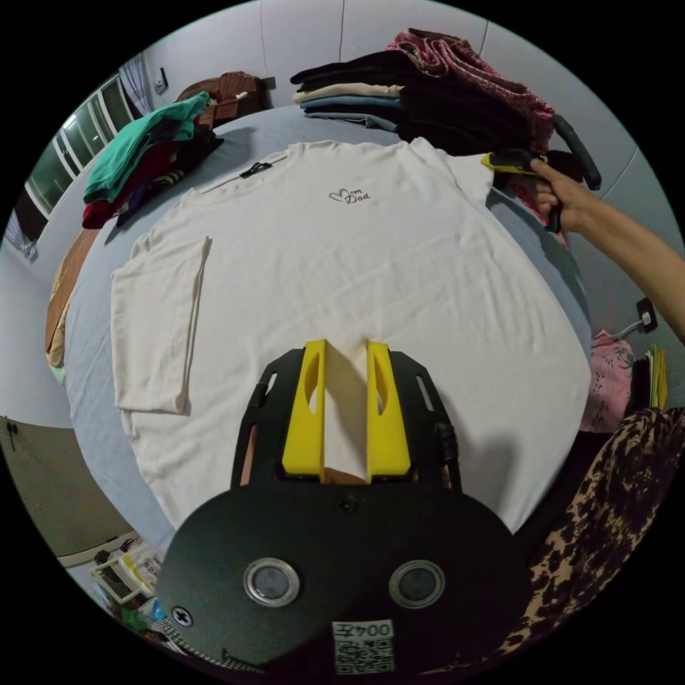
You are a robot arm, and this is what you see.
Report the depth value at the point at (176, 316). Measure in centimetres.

Roughly 19.3 cm

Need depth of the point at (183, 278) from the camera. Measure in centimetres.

Roughly 20.6 cm

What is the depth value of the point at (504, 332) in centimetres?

Roughly 20.4 cm

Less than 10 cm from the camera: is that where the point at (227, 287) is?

No

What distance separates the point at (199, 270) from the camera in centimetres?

Roughly 20.9 cm

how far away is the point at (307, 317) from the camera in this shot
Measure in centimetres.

Roughly 19.9 cm

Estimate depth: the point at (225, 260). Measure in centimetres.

Roughly 21.4 cm

